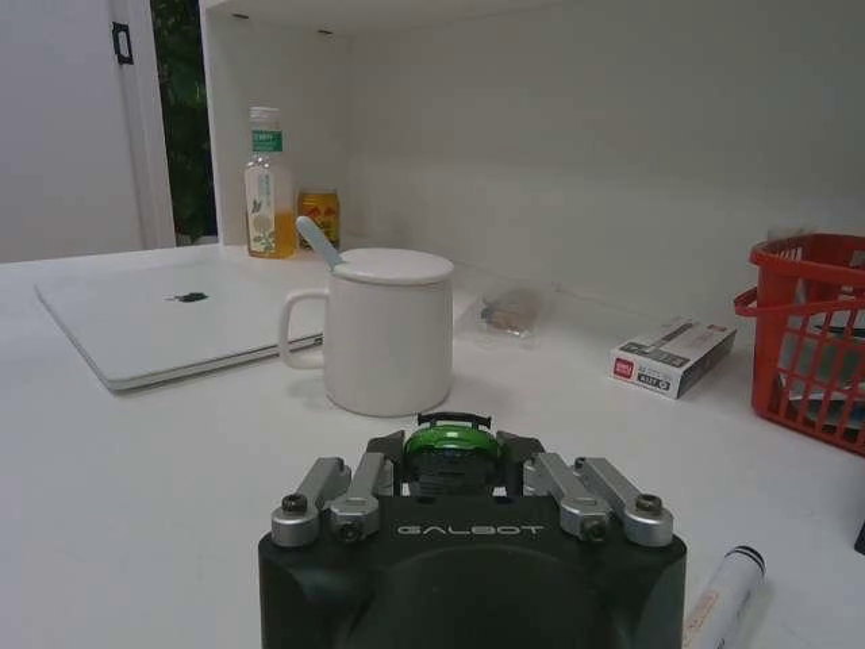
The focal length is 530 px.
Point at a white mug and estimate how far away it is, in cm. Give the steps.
Location: (388, 333)
Edge pixels: (279, 332), (453, 332)
Size in the image = 453 - 279 = 174 px
True size ~ 11.6 cm
Depth = focal length * true size / size in the image = 530 * 11.6 / 174 = 35.3 cm
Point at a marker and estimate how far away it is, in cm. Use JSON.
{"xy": [717, 595], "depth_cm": 20.6}
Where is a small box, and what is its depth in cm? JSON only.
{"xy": [671, 360], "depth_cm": 41.1}
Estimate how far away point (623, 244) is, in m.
0.592
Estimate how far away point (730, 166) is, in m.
0.497
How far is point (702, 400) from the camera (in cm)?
39.7
